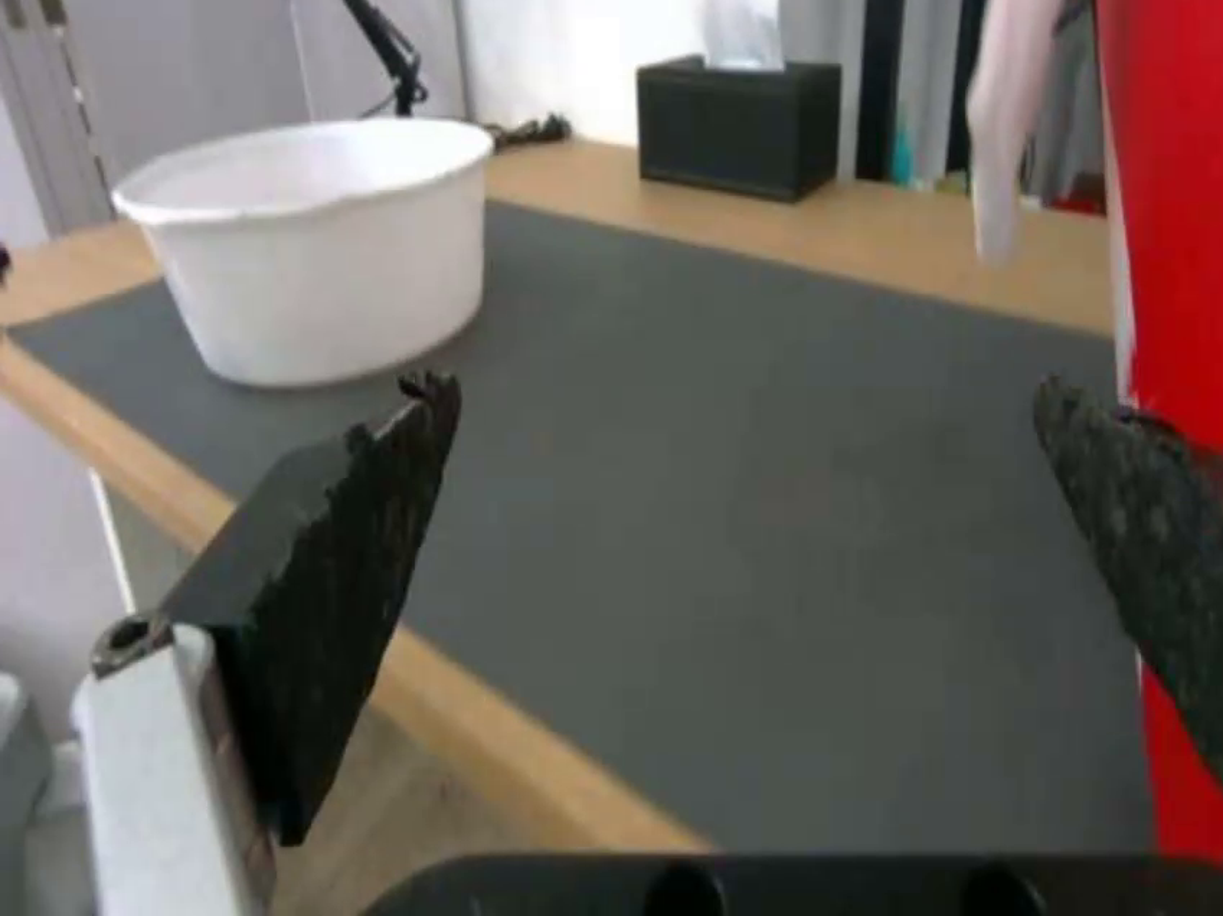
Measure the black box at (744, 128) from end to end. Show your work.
True size ≈ 22.3 cm
Edges: (639, 123), (837, 134)
Size in the image = √((837 − 639)² + (134 − 123)²) = 198 px
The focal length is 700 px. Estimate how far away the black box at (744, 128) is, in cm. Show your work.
Distance = focal length × true size / size in the image = 700 × 22.3 / 198 = 78.8 cm
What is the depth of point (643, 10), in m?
0.904
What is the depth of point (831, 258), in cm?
61.1
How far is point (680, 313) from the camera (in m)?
0.528
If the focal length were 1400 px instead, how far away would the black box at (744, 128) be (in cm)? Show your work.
Distance = focal length × true size / size in the image = 1400 × 22.3 / 198 = 157.7 cm
